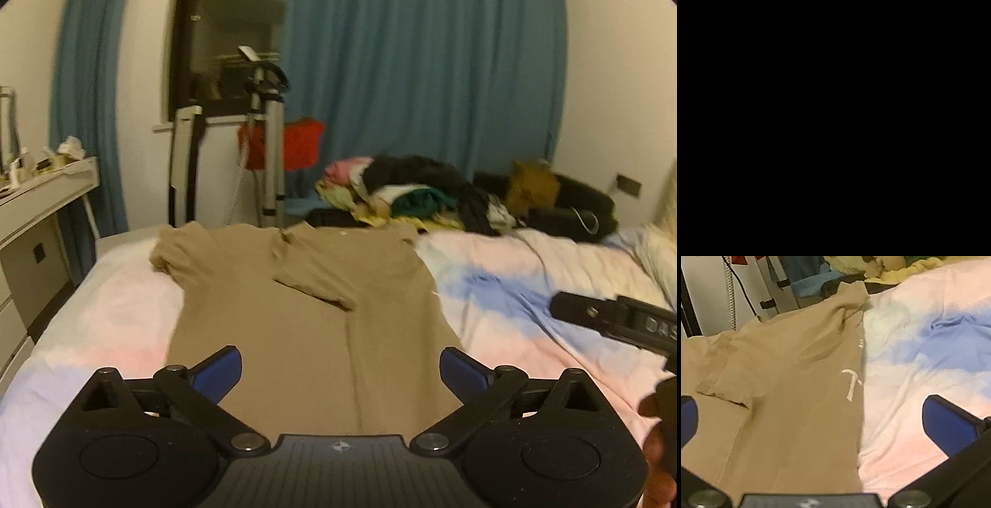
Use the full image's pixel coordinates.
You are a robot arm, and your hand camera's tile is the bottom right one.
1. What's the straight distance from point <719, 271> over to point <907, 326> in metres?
A straight line from point <719, 271> to point <907, 326> would be 1.407 meters long.
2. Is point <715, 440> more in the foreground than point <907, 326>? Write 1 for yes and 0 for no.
1
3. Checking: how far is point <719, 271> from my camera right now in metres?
Point <719, 271> has a depth from the camera of 1.619 meters.
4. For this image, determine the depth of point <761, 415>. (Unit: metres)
Seen from the camera, point <761, 415> lies at a depth of 0.405 meters.
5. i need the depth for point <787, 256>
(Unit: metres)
The distance between the camera and point <787, 256> comes out to 1.439 meters.
